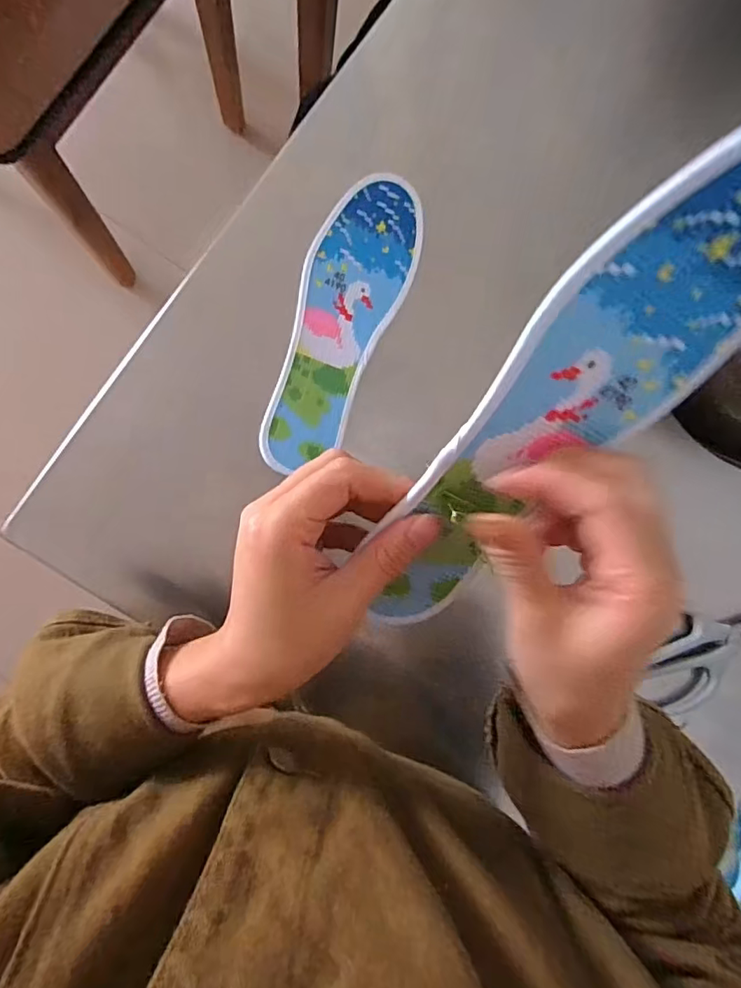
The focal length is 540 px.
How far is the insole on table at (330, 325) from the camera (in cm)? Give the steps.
Edge pixels: (400, 179), (272, 470)
True size ≈ 24.6 cm
Size in the image = √((400 − 272)² + (470 − 179)²) = 318 px
Distance from the camera = focal length × true size ÷ size in the image = 540 × 24.6 ÷ 318 = 41.8 cm
